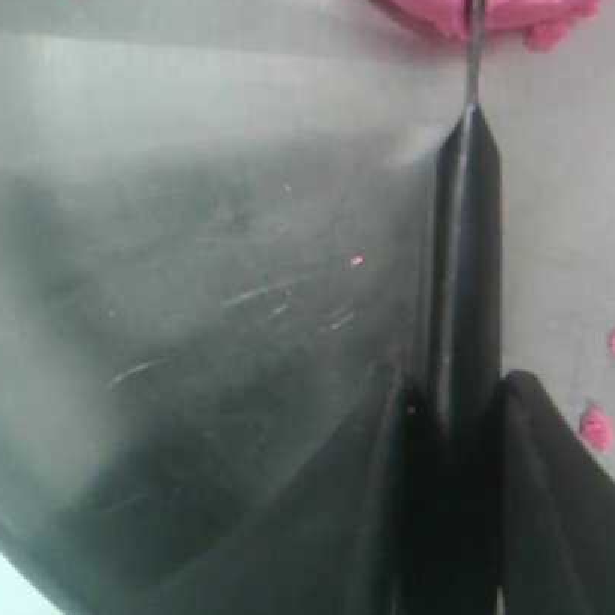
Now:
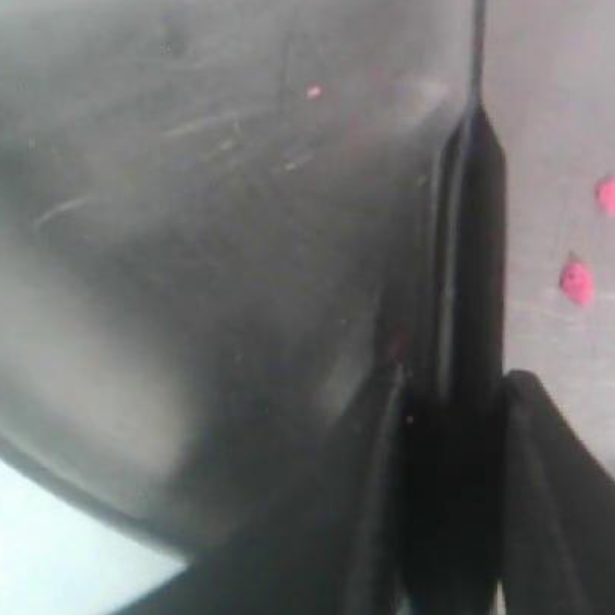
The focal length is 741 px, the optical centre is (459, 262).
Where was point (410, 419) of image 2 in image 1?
on the gripper
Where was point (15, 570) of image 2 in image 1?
out of view
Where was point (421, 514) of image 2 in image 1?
on the gripper
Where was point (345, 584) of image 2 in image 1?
on the gripper
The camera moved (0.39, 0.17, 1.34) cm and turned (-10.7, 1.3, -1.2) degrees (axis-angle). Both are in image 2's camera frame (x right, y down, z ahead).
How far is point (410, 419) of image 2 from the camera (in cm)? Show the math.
Same point in image 1: it moves with the camera, so can't triangulate
Depth ≈ 11.5 cm
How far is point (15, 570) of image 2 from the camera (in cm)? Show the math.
Same point in image 1: out of view, so can't triangulate
Depth ≈ 13.2 cm
